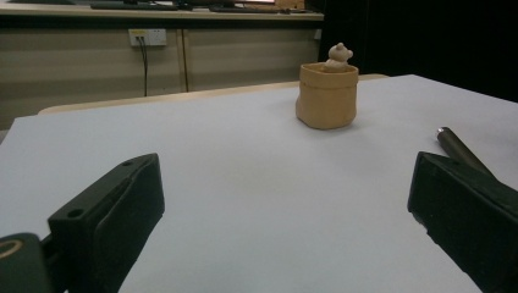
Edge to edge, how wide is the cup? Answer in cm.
approx. 7.5 cm

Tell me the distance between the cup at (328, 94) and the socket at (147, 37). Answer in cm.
approx. 126.8 cm

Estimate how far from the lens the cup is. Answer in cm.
approx. 33.3 cm

